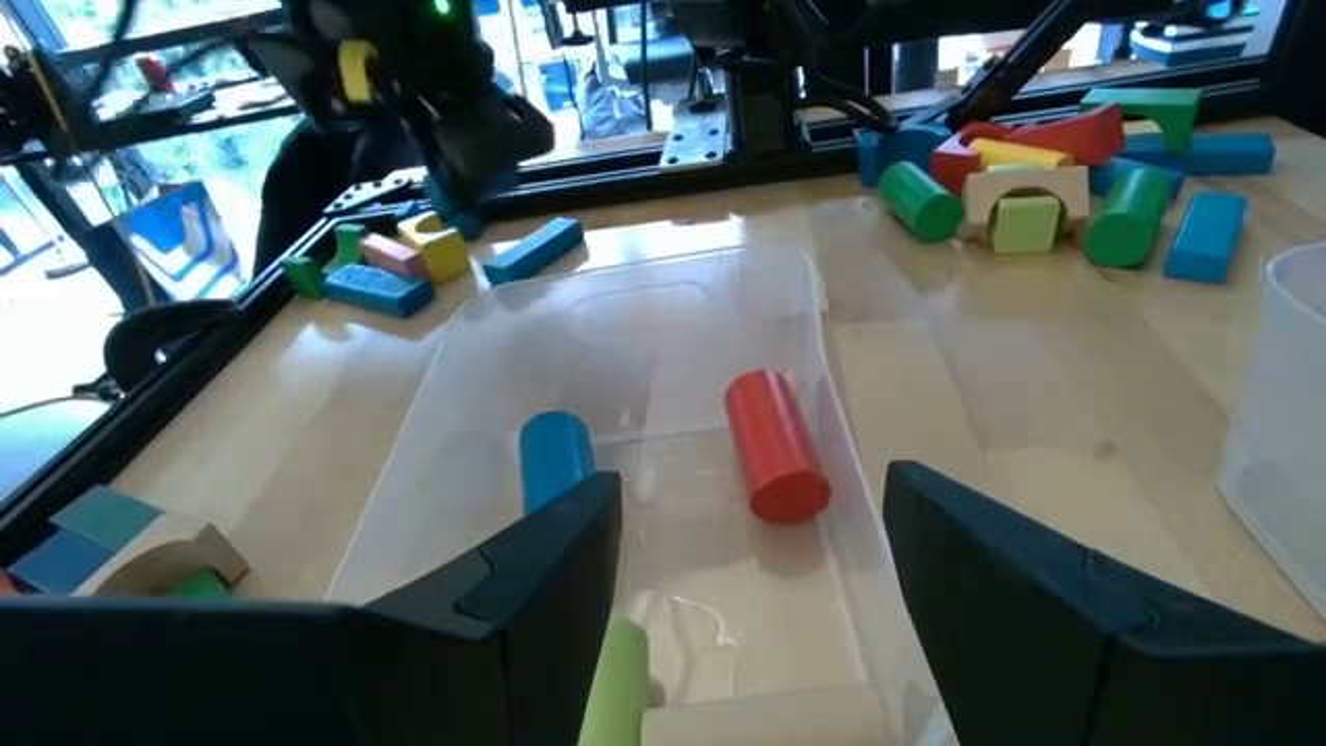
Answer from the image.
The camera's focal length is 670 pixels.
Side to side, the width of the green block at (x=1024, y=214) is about 32 mm.
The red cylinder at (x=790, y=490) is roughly 28 mm across.
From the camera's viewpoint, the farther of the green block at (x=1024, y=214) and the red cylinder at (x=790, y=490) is the green block.
